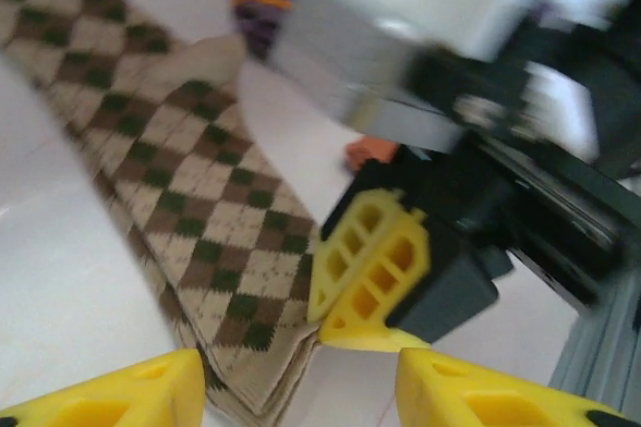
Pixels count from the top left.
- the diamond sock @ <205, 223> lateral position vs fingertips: 1.7 in left
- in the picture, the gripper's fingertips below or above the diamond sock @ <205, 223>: below
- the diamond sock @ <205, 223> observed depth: 7.8 in
